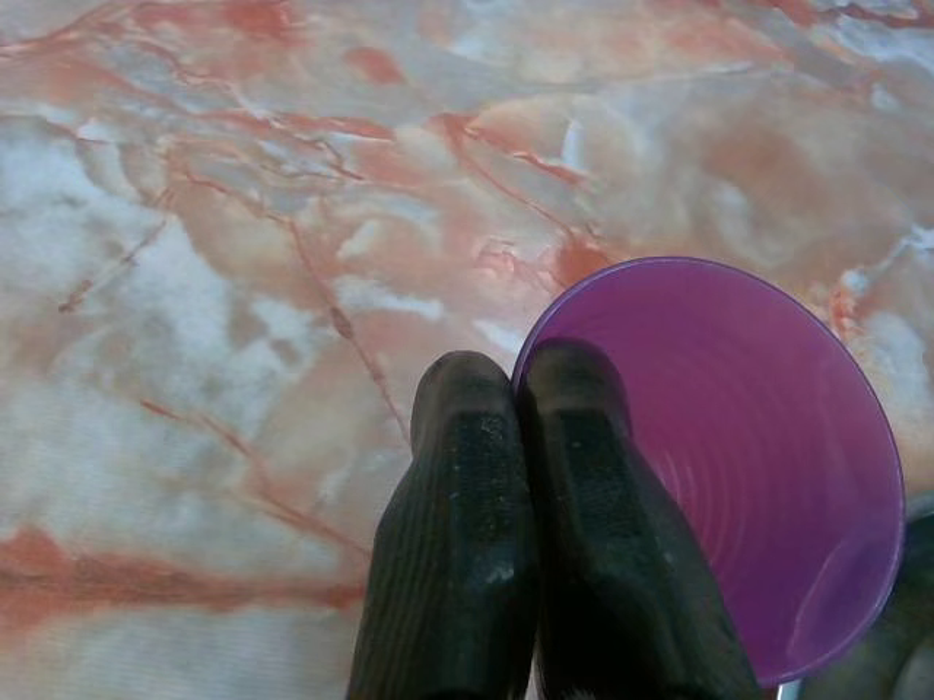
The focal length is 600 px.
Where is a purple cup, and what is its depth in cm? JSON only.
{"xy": [761, 423], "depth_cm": 13.0}
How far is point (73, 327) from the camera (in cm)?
17.6
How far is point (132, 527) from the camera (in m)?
0.155
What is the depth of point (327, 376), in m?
0.185
